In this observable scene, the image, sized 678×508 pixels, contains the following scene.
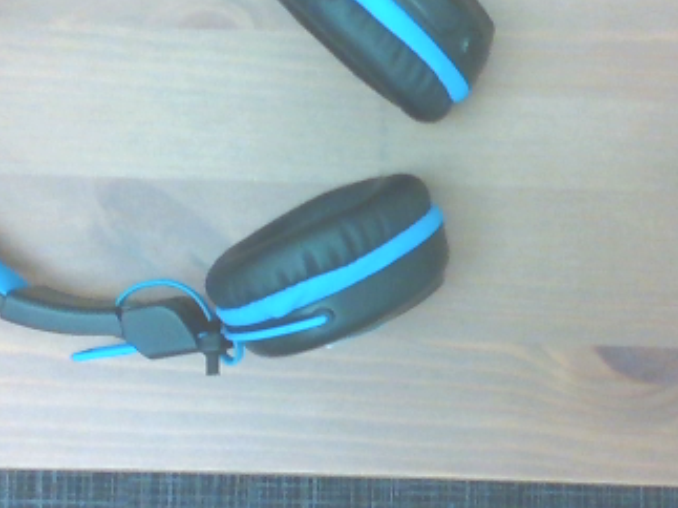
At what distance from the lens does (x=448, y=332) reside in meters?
0.38

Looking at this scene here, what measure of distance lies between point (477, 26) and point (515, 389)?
0.11 meters

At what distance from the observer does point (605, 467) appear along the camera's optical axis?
15.05 inches

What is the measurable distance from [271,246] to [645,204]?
0.401 feet

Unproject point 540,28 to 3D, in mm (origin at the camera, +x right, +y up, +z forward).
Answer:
(61, 68, 381)

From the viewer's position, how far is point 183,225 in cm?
38.4

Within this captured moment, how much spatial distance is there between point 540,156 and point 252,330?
0.11 metres

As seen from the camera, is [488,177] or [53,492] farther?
[53,492]

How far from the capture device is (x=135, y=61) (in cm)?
38.3

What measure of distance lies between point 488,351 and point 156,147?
4.61 inches

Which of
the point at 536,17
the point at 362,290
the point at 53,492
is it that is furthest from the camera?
the point at 53,492

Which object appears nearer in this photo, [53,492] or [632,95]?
[632,95]

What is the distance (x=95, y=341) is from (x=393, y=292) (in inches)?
4.16

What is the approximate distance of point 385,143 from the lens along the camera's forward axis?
382mm

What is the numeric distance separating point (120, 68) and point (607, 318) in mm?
164

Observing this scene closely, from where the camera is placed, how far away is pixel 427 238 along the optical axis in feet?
1.08

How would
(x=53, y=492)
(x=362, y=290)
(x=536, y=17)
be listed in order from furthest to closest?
(x=53, y=492)
(x=536, y=17)
(x=362, y=290)

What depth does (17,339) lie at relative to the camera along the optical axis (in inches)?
15.16

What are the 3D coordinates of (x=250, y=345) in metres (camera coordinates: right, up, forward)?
(-0.023, -0.024, 0.338)

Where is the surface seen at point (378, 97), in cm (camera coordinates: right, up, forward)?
(1.2, 4.7, 38.2)

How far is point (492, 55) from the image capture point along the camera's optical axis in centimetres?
38.2

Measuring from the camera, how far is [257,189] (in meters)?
0.38
